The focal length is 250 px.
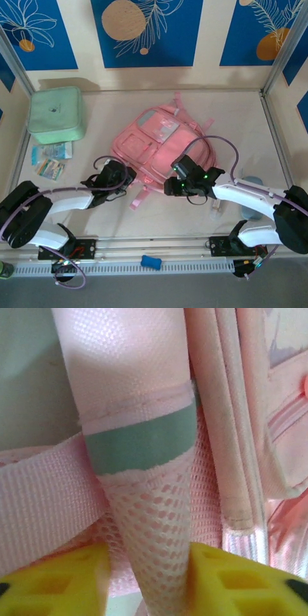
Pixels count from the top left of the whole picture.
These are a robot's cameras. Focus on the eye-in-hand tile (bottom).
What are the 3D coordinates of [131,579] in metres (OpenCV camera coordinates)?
(-0.008, 0.041, 0.087)

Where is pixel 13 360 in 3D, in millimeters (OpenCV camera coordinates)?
(-45, -33, 79)

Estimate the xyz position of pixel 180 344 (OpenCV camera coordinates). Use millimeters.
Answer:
(7, -31, 67)

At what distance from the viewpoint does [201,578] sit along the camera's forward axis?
71 millimetres

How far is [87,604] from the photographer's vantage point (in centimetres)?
6.3

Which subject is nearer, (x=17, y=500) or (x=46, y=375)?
(x=17, y=500)

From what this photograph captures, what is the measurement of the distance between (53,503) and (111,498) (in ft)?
0.053

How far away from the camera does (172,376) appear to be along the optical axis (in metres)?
0.064

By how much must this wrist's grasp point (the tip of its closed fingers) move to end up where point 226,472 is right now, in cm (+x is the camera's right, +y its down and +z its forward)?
(3.0, -3.1, 0.4)

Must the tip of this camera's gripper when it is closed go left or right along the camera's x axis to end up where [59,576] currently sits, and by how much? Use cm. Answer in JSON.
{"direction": "left", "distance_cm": 2.3}

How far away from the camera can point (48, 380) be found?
8.7 centimetres

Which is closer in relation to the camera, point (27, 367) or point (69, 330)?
point (69, 330)

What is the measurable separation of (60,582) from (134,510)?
0.028m

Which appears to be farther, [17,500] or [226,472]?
[226,472]

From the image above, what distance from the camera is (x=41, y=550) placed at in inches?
2.71

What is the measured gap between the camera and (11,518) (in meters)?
0.063

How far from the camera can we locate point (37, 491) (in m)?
0.065

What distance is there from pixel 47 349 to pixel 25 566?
71 millimetres

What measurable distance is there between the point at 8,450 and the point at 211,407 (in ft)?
0.226

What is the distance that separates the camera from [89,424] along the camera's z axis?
0.065 meters

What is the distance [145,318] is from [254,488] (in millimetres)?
74

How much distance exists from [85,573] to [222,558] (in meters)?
0.041

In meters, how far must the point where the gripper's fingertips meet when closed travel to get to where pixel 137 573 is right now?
0.018

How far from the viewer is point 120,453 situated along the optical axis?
6.4 centimetres
